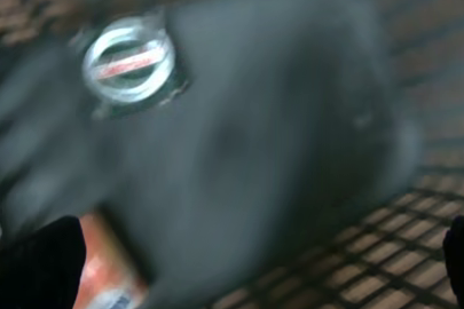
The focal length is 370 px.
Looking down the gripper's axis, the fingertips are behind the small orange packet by 4.2in.
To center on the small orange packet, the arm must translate left.
